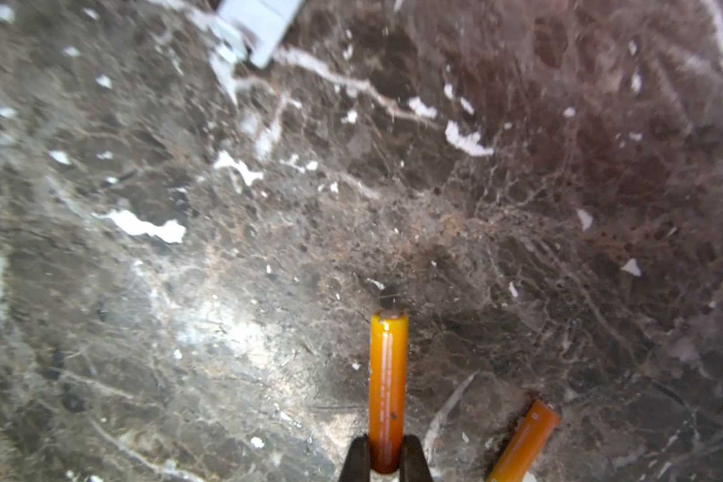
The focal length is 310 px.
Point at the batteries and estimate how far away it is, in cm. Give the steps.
Position in the image: (388, 388)
Opposite edges: (385, 474), (390, 313)
Size in the image = √((390 - 385)² + (474 - 313)²) = 161 px
Physical size ≈ 4.2 cm
Distance from the camera = focal length × physical size / size in the image = 310 × 4.2 / 161 = 8.1 cm
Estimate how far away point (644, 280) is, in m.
0.132
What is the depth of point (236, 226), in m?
0.129
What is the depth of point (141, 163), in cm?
12.7
